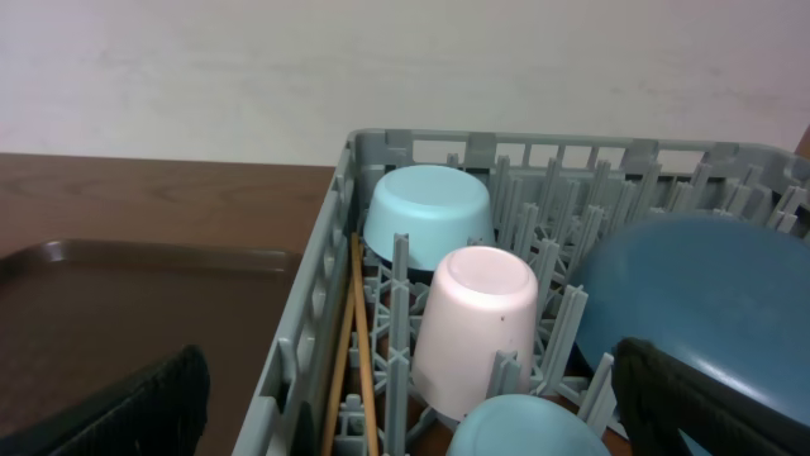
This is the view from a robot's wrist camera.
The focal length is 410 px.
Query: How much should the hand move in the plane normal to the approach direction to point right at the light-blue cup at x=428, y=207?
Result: Right: 19 millimetres / down: 47 millimetres.
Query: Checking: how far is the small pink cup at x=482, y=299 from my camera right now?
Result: 208 millimetres.
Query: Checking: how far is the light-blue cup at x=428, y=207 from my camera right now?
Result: 318 millimetres.
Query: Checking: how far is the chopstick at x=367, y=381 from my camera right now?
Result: 263 millimetres.
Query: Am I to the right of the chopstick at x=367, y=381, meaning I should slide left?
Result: Yes.
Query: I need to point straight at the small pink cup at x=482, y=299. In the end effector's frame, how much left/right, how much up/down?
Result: Right: 41 millimetres / down: 49 millimetres.
